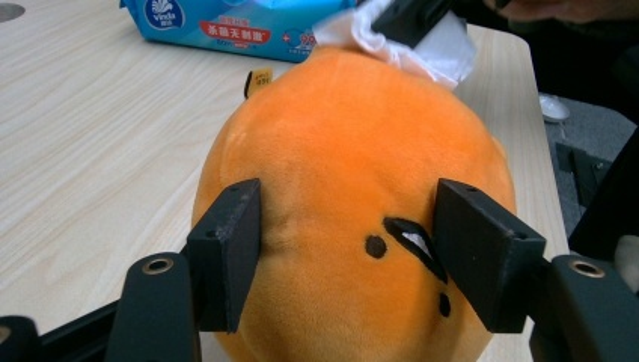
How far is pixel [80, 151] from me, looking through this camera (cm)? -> 20.8 cm or so.
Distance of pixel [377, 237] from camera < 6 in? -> Yes
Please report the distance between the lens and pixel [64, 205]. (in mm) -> Around 181 mm.
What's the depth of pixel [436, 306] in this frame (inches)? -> Around 3.5 in.
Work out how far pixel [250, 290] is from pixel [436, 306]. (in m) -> I get 0.050 m.
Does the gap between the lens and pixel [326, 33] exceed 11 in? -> No
